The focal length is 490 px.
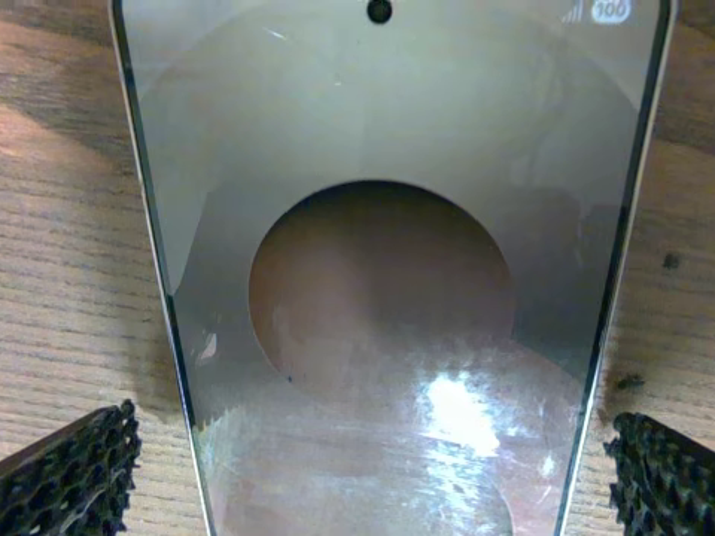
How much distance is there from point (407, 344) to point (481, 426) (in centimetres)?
2.6

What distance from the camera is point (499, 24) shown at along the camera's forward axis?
0.072 m

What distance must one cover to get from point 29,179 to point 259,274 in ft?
0.145

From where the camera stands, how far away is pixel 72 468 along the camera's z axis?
0.079 meters

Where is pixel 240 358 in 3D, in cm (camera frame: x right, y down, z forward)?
(-2.4, 1.8, 10.0)

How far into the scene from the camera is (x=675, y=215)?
0.264 feet

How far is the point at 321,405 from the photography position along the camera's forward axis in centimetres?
10.3

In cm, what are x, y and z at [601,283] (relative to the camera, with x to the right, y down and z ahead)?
(4.5, 0.3, 8.7)

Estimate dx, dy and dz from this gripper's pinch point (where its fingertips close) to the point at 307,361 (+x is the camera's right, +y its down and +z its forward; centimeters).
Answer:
(-1.5, -1.5, 0.4)

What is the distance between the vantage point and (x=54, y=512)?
76 mm

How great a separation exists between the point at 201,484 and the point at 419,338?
2.54 inches

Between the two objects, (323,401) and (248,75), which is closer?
(248,75)

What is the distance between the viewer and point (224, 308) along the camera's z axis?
0.096 meters

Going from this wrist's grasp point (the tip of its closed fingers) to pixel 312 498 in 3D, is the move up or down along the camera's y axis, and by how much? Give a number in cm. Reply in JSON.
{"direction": "down", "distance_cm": 2.0}

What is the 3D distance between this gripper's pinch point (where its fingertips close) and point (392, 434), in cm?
1.0

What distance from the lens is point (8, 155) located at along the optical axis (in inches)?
3.48

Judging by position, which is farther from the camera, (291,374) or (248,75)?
(291,374)

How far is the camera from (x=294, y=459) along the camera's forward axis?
0.360 feet

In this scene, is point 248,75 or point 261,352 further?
point 261,352

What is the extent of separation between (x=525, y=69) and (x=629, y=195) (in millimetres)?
28

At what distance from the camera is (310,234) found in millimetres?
89

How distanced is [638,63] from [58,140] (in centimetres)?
9.7

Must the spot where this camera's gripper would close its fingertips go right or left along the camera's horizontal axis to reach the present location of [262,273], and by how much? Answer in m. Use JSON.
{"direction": "left", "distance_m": 0.022}

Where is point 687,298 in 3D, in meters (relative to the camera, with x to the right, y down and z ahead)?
(0.061, 0.006, 0.086)

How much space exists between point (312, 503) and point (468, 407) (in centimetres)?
4.5
